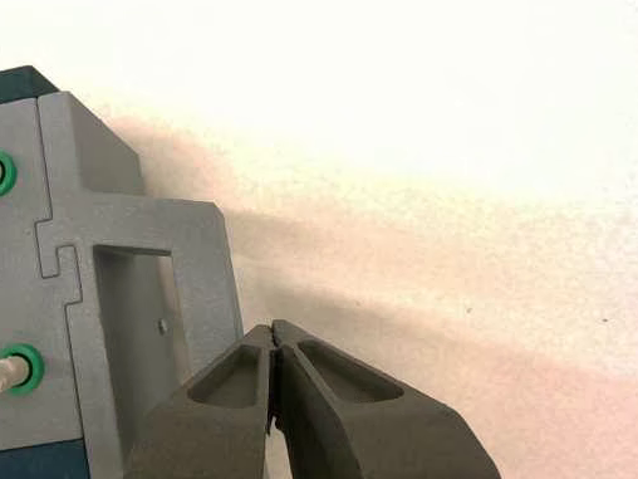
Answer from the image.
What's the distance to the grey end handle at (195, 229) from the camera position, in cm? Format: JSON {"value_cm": 15}
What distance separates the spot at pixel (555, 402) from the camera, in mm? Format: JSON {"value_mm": 233}
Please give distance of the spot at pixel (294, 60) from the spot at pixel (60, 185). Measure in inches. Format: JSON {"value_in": 5}
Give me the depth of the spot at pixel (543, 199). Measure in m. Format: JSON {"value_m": 0.24}
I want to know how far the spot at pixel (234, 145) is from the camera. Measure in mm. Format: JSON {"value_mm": 233}
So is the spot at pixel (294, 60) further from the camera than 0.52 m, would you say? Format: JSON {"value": false}
